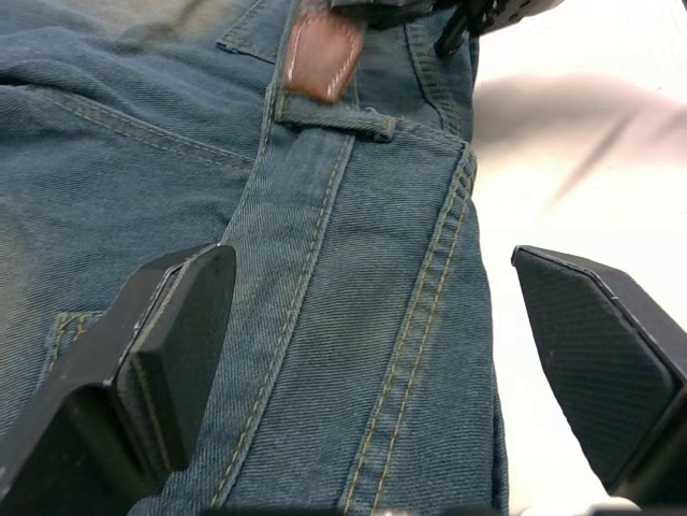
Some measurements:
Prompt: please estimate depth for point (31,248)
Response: roughly 7.0 in

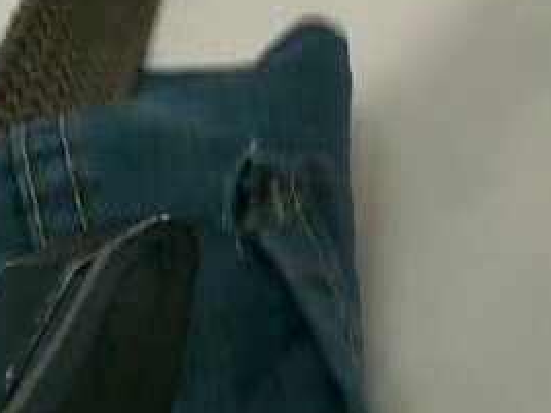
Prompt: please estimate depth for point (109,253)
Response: roughly 3.1 in

